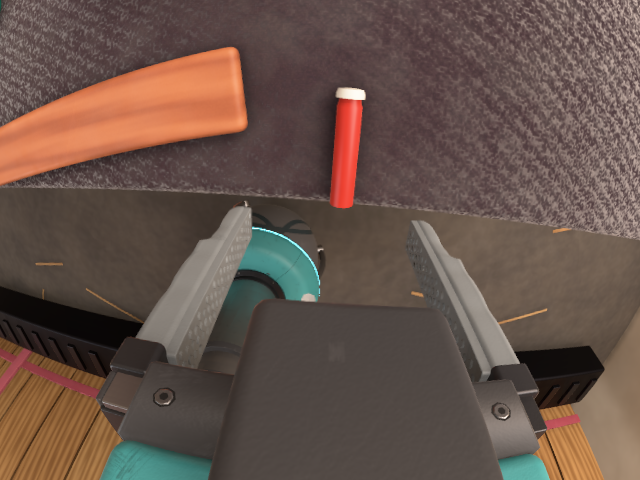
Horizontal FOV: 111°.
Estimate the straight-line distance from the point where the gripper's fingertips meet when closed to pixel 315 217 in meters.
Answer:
1.021

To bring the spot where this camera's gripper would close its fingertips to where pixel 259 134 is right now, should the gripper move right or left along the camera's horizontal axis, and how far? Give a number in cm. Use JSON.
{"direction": "left", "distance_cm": 6.2}

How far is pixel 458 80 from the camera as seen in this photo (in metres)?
0.260

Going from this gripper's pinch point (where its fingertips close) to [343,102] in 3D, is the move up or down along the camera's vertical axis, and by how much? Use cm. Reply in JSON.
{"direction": "up", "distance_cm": 10.9}

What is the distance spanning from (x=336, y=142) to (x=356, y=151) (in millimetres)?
19

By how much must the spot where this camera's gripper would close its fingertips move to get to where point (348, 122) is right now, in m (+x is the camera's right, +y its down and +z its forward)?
(0.019, -0.093, 0.096)

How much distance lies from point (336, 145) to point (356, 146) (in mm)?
17

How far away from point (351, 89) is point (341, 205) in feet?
0.345

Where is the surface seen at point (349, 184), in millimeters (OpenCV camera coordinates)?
(27, -50, 293)

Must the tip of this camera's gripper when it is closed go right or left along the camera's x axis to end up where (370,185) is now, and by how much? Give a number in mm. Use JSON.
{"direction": "right", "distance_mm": 44}

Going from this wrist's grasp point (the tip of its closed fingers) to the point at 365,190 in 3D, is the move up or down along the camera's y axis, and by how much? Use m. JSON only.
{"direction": "up", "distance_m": 0.042}

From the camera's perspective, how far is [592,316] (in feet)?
4.508

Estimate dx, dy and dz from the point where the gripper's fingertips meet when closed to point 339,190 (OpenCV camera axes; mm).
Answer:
(12, -39, 127)

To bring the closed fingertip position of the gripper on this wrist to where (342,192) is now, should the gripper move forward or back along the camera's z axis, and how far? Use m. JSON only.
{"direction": "forward", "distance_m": 0.127}

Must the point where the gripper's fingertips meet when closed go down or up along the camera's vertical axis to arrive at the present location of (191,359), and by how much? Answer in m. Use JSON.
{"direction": "down", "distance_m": 0.040}

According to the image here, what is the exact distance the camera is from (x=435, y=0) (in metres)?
0.226

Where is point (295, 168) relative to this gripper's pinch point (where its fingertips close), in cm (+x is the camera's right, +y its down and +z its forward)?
(-2.9, -6.2, 14.1)

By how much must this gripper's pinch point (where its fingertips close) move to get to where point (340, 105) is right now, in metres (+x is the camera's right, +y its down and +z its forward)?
(0.012, -0.107, 0.093)

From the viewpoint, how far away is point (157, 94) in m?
0.261

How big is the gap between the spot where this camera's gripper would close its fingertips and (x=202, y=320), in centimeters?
8.8
